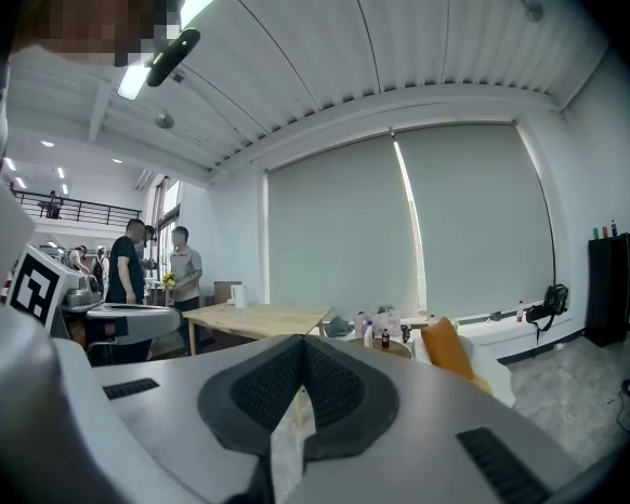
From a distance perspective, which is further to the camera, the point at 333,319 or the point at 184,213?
the point at 184,213

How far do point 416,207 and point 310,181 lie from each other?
1.225m

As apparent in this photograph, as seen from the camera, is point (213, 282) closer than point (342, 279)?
No

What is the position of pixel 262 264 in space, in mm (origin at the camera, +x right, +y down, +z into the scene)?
(-653, 154, 1971)

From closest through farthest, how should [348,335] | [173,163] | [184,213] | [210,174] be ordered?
[348,335]
[173,163]
[210,174]
[184,213]

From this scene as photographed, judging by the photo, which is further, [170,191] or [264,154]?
[170,191]

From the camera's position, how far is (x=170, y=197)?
13.445ft

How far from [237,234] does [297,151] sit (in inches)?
53.23

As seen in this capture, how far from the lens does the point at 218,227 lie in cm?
232.9

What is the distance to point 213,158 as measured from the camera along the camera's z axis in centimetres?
217.5

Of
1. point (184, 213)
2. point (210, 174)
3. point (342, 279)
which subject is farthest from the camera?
point (184, 213)

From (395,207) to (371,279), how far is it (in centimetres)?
76.8

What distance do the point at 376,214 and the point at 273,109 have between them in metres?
1.667

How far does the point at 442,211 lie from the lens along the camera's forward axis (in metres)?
1.332

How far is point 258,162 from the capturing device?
6.908ft

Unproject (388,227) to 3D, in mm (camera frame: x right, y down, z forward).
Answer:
(731, -244, 1568)

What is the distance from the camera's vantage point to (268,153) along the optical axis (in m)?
2.005

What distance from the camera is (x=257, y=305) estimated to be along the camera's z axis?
1.649m

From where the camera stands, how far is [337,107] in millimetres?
1515

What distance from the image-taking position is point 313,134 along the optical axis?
1.757m

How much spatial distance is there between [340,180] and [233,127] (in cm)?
152.8

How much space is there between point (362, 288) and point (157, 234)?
6840 millimetres

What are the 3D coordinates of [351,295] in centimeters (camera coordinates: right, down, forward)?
(38.3, 45.8, 167.1)
